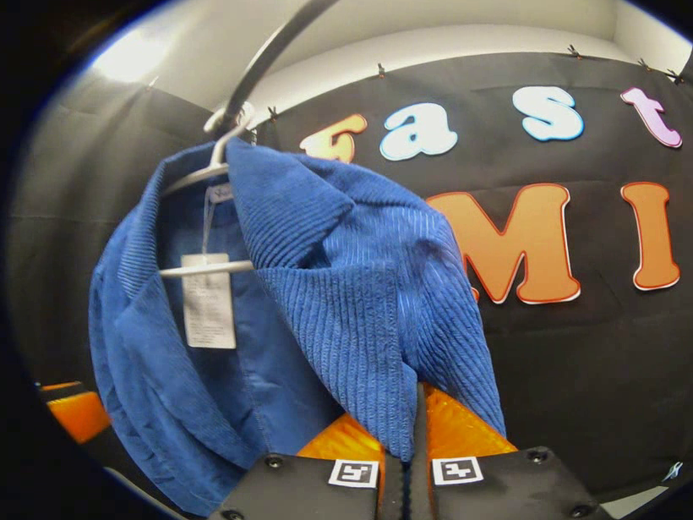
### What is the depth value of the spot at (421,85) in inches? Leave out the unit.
28.1

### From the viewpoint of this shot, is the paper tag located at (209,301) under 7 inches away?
Nope.

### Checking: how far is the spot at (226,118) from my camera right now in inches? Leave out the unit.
9.1

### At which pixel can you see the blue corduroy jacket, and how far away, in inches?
(331,297), 4.9 inches

